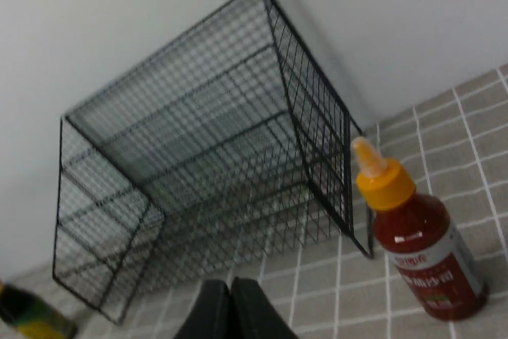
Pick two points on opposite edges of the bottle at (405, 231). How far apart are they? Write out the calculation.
Physical size: about 4.8 cm
Edge pixels: (383, 246), (444, 206)
Size in the image = sqrt((444 - 383)^2 + (246 - 206)^2) = 73 px
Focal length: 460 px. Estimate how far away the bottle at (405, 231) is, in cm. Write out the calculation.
Depth = focal length * physical size / size in the image = 460 * 4.8 / 73 = 30.2 cm
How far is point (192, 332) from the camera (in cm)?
8.8
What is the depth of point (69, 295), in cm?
83.8
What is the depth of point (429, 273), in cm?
32.7
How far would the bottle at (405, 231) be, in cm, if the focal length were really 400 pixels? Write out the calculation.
Depth = focal length * physical size / size in the image = 400 * 4.8 / 73 = 26.3 cm
